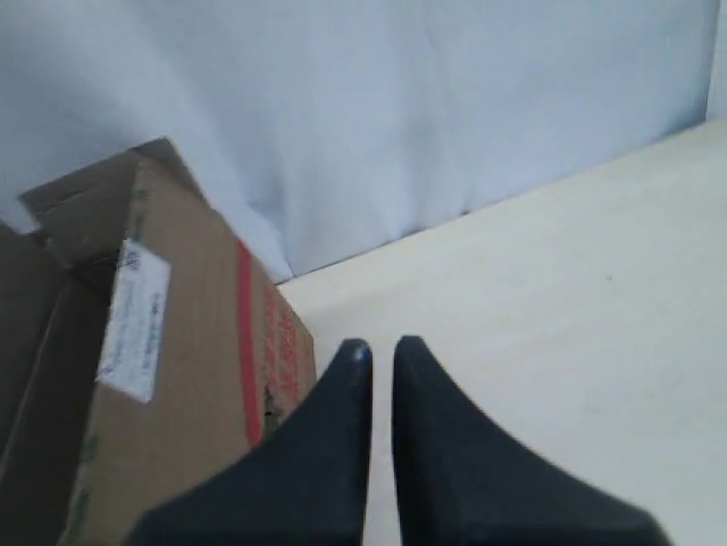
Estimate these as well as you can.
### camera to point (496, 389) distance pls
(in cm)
~45.3 cm

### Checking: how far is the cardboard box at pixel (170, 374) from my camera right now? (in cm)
~29.3 cm

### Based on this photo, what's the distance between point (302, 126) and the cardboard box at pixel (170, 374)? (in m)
~0.276 m

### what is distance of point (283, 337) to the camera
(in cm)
~46.6 cm

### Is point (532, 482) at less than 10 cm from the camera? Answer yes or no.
yes

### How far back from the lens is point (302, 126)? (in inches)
~19.7 in

